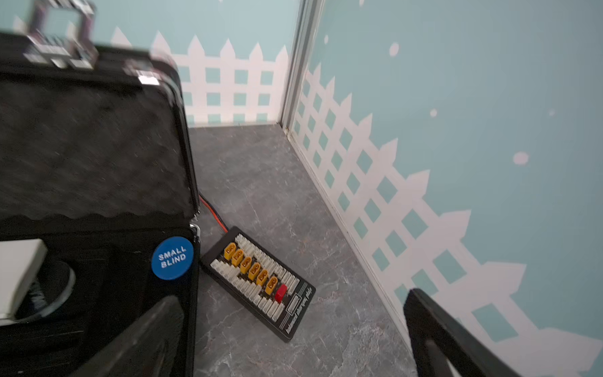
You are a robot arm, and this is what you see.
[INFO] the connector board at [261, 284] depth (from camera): 32 cm.
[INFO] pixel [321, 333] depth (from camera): 32 cm.
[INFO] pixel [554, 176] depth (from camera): 24 cm.
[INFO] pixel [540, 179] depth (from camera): 25 cm.
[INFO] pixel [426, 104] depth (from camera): 33 cm.
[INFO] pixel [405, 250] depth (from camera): 39 cm.
